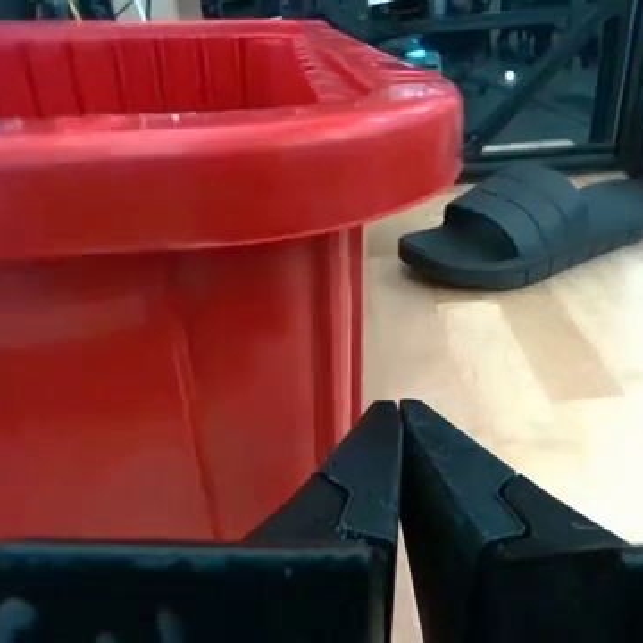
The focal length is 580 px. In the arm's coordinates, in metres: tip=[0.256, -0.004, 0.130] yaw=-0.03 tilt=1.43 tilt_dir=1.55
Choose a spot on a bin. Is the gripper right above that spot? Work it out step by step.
Bin: at (75, 197)
Spot straight below the gripper: (398, 427)
Gap right in the picture ≈ -0.046 m
Gap up in the picture ≈ -0.004 m
Picture right, in the arm's axes = (cos(yaw), sin(yaw)) = (cos(-0.03), sin(-0.03)) = (1.000, -0.030)
Picture up, in the arm's axes = (-sin(yaw), cos(yaw)) = (0.030, 1.000)
Move = gap right × picture right + gap up × picture up = -0.046 × (1.000, -0.030) + (-0.004) × (0.030, 1.000) = (-0.046, -0.003) m
Goal = tip + move = (0.256, -0.004) + (-0.046, -0.003) = (0.210, -0.007) m
Distance to move = √((-0.046)² + (-0.003)²) = 0.046 m
Lined up (within 0.02 m)? 0.046 ≥ 0.02, so no
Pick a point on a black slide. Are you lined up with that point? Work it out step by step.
Black slide: at (527, 224)
Spot straight below the gripper: (398, 427)
Gap right in the picture ≈ 0.130 m
Gap up in the picture ≈ 0.365 m
Picture right, in the arm's axes = (cos(yaw), sin(yaw)) = (cos(-0.03), sin(-0.03)) = (1.000, -0.030)
Picture up, in the arm's axes = (-sin(yaw), cos(yaw)) = (0.030, 1.000)
Move = gap right × picture right + gap up × picture up = 0.130 × (1.000, -0.030) + 0.365 × (0.030, 1.000) = (0.141, 0.361) m
Goal = tip + move = (0.256, -0.004) + (0.141, 0.361) = (0.397, 0.357) m
Distance to move = √(0.141² + 0.361²) = 0.388 m
Lined up (within 0.02 m)? 0.388 ≥ 0.02, so no
